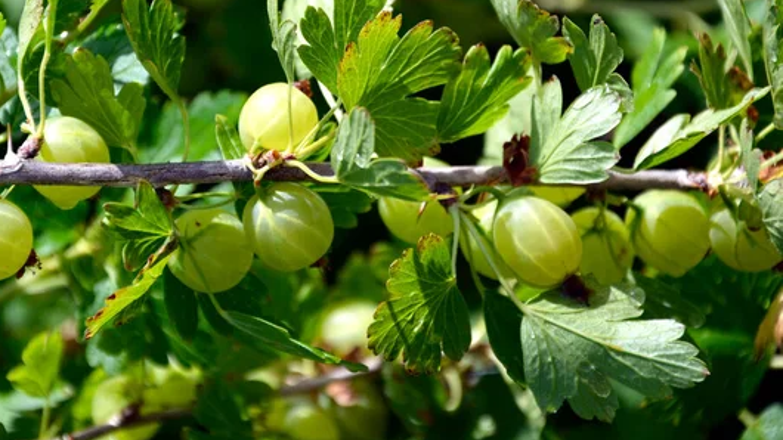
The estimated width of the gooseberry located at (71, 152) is 0.013 metres.
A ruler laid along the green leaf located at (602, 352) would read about 0.033 metres.
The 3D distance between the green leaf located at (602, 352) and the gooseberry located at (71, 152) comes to 0.102 metres.
